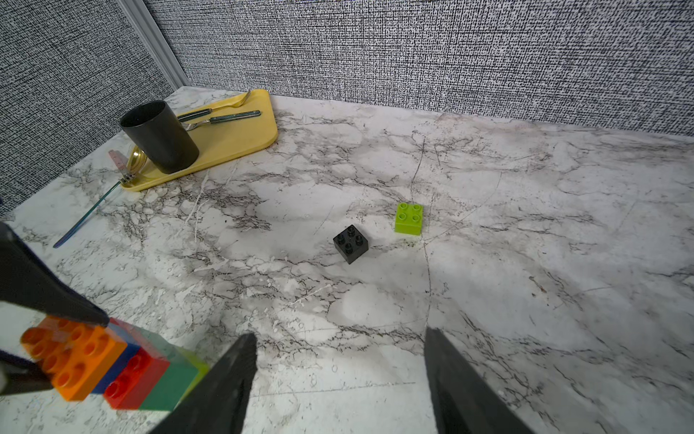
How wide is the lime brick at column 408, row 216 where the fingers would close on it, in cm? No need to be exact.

3 centimeters

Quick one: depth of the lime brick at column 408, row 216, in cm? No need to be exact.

31 centimeters

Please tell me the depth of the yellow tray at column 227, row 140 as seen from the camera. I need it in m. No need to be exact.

0.51 meters

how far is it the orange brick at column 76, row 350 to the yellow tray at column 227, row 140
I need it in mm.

433 millimeters

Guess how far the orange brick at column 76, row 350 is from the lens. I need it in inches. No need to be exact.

5 inches

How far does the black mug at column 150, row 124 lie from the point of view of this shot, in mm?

402 millimeters

